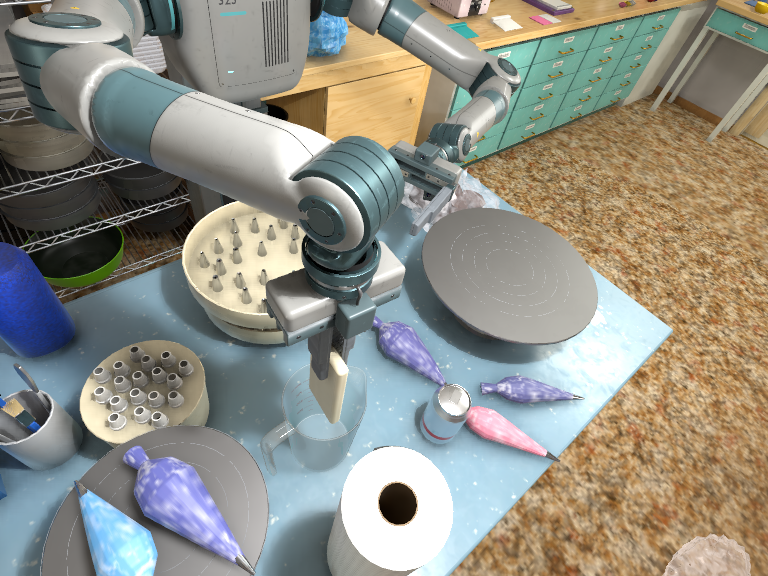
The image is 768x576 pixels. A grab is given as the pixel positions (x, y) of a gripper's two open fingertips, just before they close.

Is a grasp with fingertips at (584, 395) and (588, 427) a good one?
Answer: No

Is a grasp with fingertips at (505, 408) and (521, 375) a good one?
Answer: Yes

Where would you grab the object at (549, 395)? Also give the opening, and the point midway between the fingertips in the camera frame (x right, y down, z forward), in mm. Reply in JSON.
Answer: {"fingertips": [[535, 377], [542, 415]], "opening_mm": 80, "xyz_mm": [305, 212, 848]}

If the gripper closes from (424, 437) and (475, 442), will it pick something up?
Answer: No

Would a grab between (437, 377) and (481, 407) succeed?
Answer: No

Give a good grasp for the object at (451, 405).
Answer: [[426, 394], [471, 425]]

